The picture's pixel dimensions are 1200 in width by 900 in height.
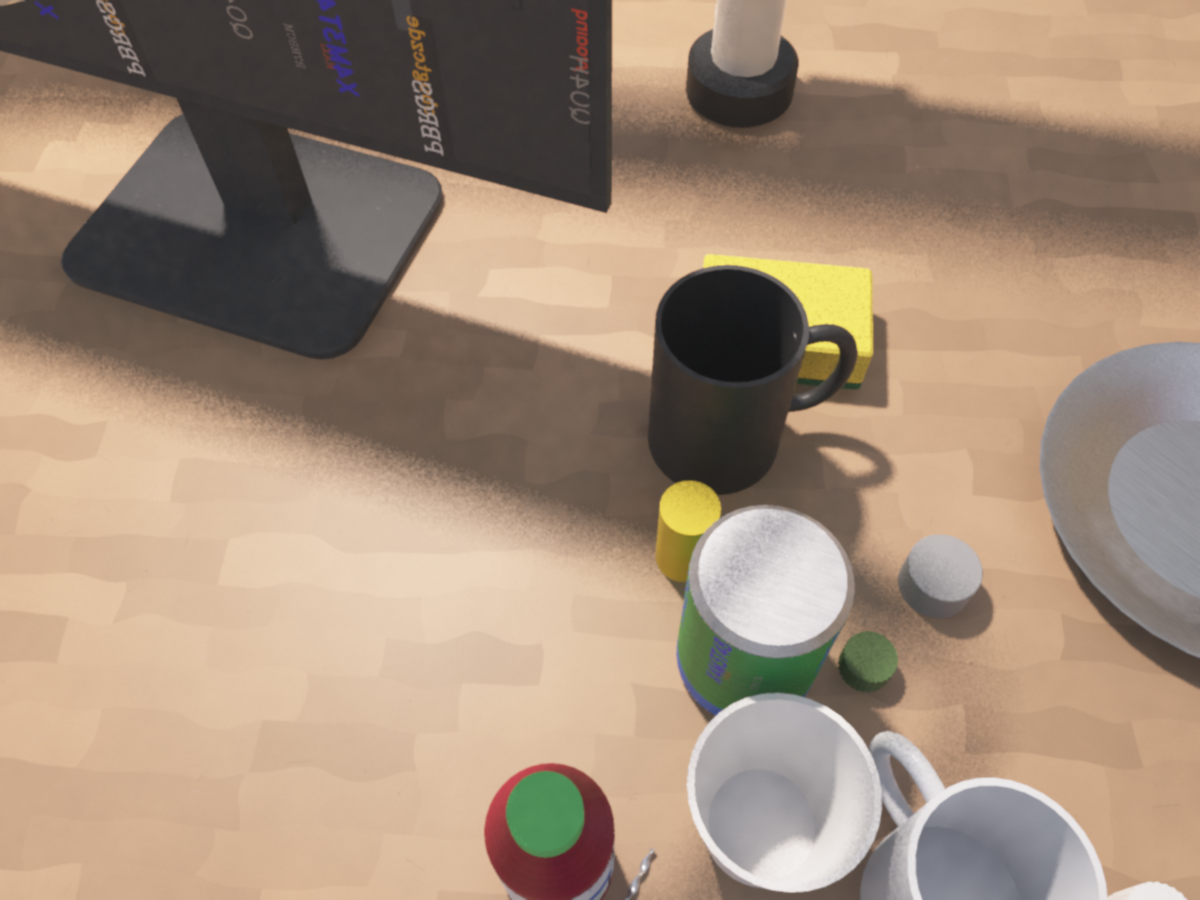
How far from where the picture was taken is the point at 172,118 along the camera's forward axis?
77.4 centimetres

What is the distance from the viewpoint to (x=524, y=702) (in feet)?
1.792

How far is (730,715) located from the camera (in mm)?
464

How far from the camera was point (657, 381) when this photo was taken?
554 mm

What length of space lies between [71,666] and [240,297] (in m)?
0.249

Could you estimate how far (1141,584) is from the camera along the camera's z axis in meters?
0.567

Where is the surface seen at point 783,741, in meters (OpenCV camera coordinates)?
(0.088, 0.139, 0.496)

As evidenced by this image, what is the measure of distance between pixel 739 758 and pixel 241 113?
458mm

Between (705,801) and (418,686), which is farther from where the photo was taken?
(418,686)

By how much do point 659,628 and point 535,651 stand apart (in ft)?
0.225

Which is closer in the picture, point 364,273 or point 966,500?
point 966,500

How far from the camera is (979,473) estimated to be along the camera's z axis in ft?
2.017

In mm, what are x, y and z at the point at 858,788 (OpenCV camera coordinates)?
(115, 150, 461)

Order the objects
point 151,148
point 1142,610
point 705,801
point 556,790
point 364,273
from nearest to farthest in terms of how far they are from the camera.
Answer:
1. point 556,790
2. point 705,801
3. point 1142,610
4. point 364,273
5. point 151,148

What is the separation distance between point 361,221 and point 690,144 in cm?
24.3

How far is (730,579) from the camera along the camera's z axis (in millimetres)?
462

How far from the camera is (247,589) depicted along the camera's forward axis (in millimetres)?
580
